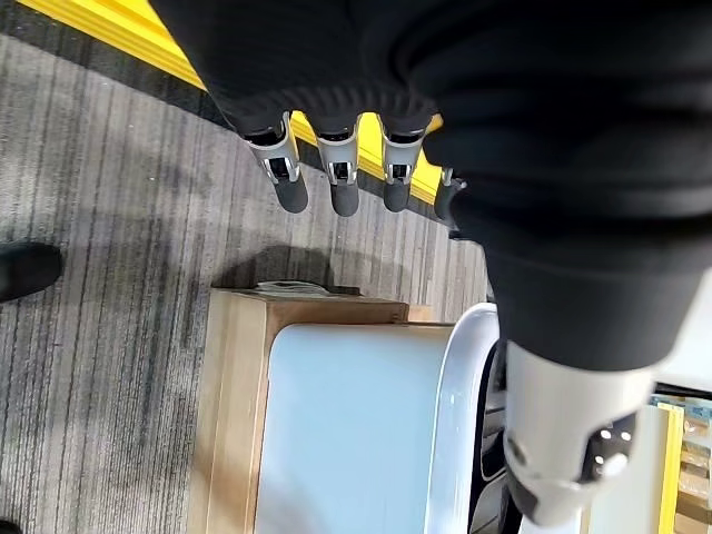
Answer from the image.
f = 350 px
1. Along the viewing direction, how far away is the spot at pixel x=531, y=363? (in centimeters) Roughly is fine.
Maybe 6 centimeters.
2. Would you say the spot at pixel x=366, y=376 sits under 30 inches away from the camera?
Yes
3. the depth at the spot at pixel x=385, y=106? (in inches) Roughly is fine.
It's about 3 inches away.
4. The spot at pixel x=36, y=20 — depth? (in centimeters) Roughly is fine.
Its depth is about 42 centimeters.
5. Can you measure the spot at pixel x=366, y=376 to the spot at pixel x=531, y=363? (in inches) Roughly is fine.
They're about 11 inches apart.
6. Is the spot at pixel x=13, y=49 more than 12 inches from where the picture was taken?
Yes
